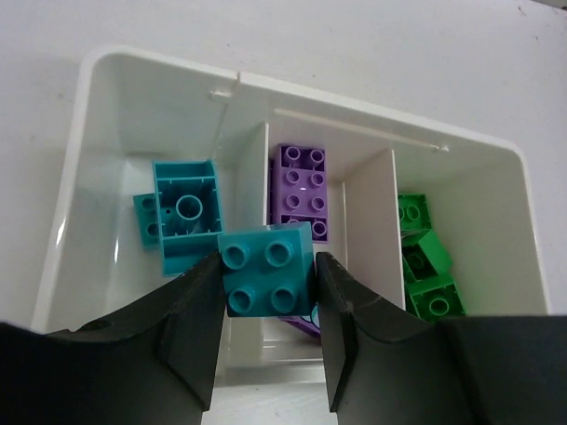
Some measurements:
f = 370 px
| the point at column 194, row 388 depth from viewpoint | 9 centimeters. |
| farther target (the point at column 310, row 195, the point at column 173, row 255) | The point at column 310, row 195. |
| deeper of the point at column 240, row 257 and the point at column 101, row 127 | The point at column 101, row 127. |
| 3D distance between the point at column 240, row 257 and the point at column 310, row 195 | 10 centimeters. |
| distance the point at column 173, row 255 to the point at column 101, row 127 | 7 centimeters. |
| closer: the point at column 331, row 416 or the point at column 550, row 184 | The point at column 331, row 416. |
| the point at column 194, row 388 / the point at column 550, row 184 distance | 46 centimeters. |
